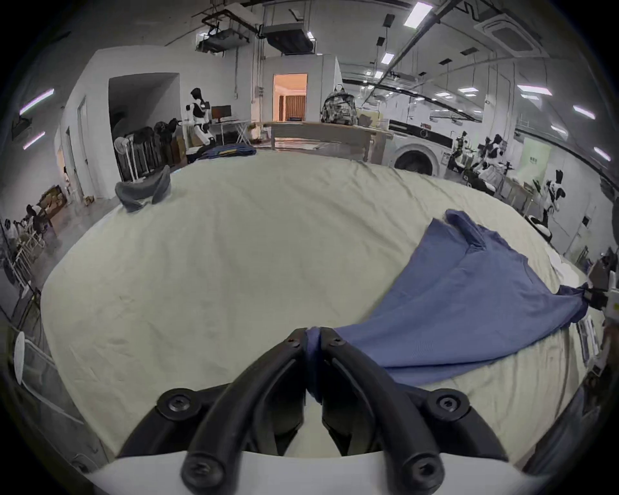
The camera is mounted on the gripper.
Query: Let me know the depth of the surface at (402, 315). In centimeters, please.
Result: 17.2 cm
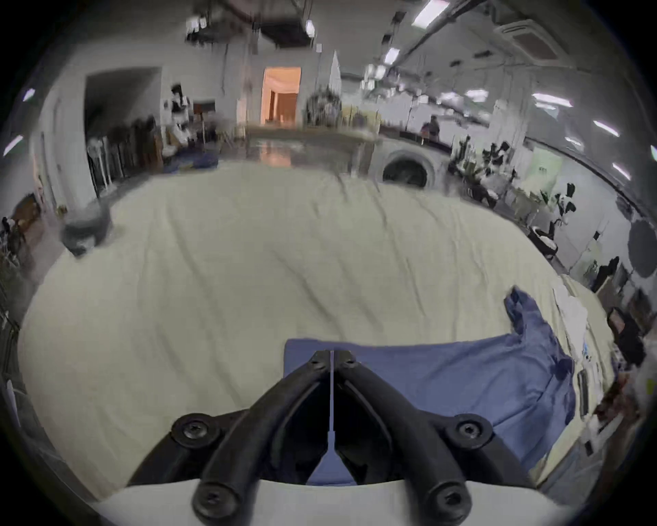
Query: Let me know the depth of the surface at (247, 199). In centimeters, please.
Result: 48.0 cm
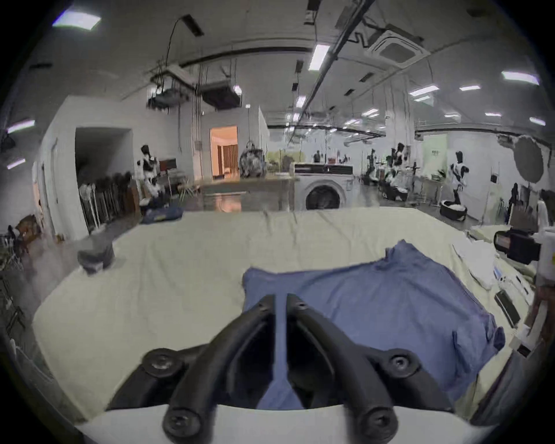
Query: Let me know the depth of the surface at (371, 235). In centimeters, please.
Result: 64.5 cm
